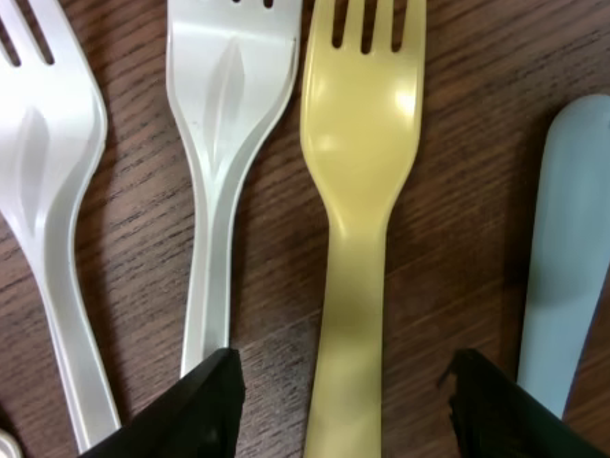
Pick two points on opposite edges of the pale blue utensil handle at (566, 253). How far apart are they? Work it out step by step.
Actual size ≈ 1.8 cm
Edges: (532, 246), (609, 262)
Size in the image = sqrt((609 - 532)^2 + (262 - 246)^2) = 79 px
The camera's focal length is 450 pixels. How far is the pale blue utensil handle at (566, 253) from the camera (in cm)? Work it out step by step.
Distance from the camera = focal length * actual size / size in the image = 450 * 1.8 / 79 = 10.3 cm
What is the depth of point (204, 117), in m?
0.091
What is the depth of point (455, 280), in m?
0.110
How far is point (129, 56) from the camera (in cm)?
9.2
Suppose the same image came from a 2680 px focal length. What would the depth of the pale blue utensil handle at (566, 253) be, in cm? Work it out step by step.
Distance from the camera = focal length * actual size / size in the image = 2680 * 1.8 / 79 = 61.1 cm
